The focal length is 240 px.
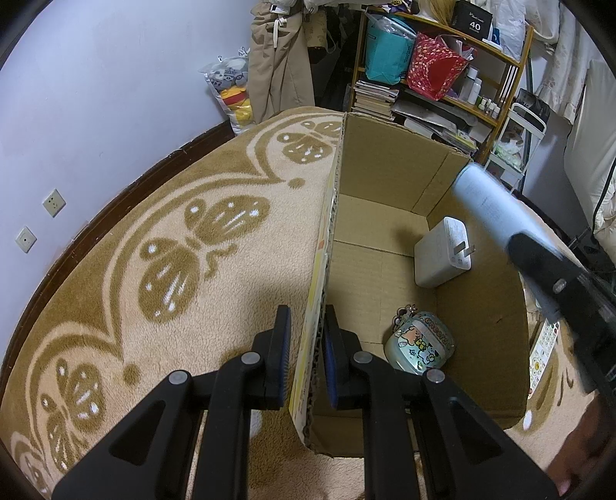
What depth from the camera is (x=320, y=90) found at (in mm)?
968

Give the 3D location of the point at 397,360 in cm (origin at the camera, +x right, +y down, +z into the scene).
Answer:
(7.5, 8.9, 16.8)

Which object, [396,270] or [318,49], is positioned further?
[318,49]

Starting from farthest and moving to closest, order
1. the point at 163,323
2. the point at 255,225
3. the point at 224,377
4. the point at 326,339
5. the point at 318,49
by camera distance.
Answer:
the point at 318,49, the point at 255,225, the point at 163,323, the point at 326,339, the point at 224,377

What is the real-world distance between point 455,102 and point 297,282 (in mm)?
1026

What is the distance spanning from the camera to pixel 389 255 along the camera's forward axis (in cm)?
24.3

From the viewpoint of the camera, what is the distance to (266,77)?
0.814 metres

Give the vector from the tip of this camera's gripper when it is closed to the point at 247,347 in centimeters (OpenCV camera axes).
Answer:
(-5.0, 5.0, 6.3)

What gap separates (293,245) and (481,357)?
0.214 m

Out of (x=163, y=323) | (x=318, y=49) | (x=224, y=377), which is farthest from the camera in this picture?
(x=318, y=49)

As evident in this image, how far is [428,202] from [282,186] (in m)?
0.190

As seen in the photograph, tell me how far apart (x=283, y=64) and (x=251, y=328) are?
41.22 inches

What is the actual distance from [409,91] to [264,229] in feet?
3.318

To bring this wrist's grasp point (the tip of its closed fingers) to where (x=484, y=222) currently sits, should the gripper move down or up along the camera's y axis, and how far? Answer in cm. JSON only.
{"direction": "up", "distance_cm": 6.0}

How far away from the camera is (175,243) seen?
25.5cm

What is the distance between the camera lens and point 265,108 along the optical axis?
0.937 m

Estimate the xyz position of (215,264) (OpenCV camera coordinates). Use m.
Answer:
(-0.095, 0.014, 0.241)

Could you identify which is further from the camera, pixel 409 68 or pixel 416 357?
pixel 409 68

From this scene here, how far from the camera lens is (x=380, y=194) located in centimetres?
26.8

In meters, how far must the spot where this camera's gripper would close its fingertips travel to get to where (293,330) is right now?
0.082

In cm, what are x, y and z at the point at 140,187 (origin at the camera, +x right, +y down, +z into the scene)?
(-75.0, -28.9, 86.7)

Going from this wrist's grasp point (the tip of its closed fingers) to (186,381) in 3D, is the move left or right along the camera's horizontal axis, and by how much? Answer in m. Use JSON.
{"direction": "left", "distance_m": 0.039}

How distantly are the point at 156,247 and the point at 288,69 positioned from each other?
3.194ft

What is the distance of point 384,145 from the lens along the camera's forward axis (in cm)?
21.0

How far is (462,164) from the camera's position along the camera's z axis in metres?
0.197

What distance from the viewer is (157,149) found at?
0.861 m

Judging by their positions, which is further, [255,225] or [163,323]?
[255,225]
